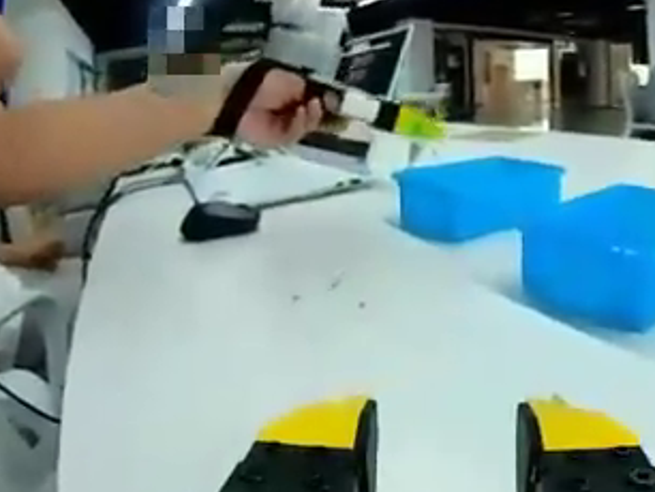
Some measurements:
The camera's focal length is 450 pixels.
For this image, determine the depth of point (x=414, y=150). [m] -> 0.733 m
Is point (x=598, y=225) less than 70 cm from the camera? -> Yes
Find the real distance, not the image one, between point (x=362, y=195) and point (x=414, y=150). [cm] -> 15.9 cm
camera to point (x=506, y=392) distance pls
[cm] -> 21.0 cm
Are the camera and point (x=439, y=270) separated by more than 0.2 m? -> Yes
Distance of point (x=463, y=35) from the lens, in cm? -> 409.6 cm
